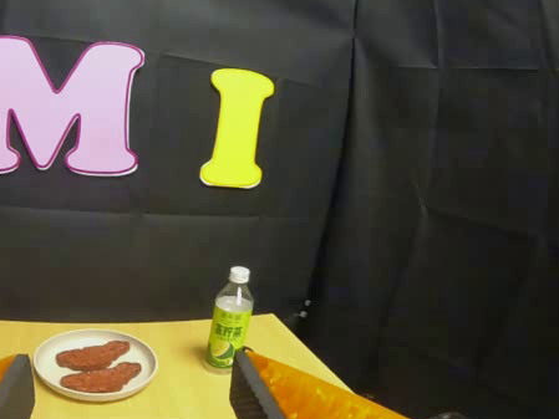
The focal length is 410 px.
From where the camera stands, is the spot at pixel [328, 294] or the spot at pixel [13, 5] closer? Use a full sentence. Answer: From the camera's viewpoint, the closer of the spot at pixel [328, 294] and the spot at pixel [13, 5] is the spot at pixel [13, 5].
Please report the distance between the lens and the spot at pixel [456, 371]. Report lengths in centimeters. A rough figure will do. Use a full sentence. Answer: The range from the camera to the spot at pixel [456, 371] is 83 cm.
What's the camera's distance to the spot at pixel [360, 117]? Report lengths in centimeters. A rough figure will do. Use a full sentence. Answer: The spot at pixel [360, 117] is at a depth of 103 cm.
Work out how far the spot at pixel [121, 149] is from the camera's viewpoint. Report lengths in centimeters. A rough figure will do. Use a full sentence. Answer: The distance between the lens and the spot at pixel [121, 149] is 73 cm.
